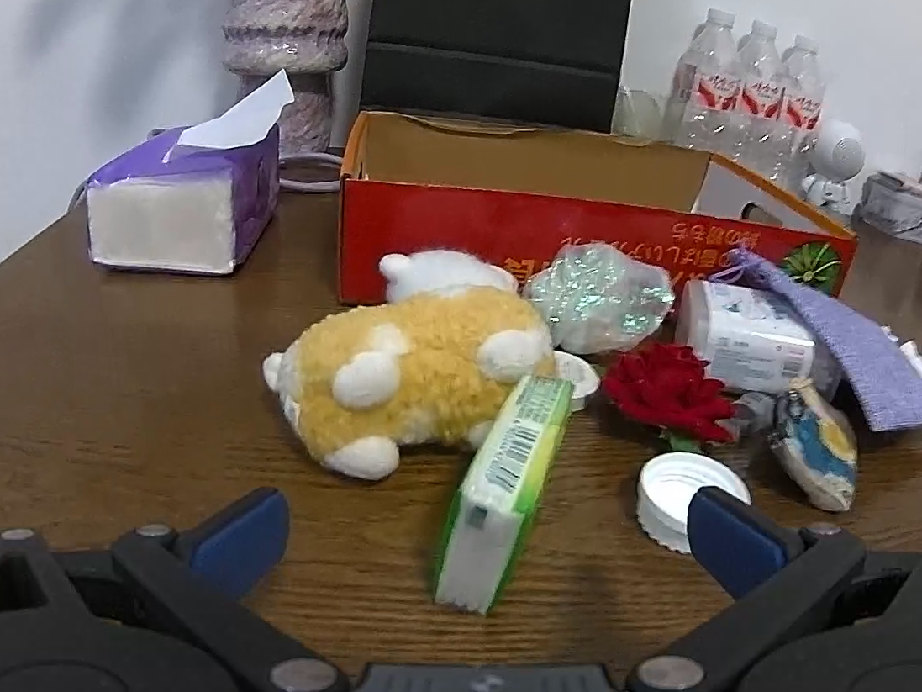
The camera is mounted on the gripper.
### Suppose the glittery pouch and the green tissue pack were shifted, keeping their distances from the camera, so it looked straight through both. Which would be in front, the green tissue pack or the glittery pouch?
the green tissue pack

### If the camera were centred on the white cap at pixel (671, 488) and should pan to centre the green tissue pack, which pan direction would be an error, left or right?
right

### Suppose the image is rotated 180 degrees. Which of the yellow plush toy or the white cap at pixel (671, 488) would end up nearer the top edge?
the white cap

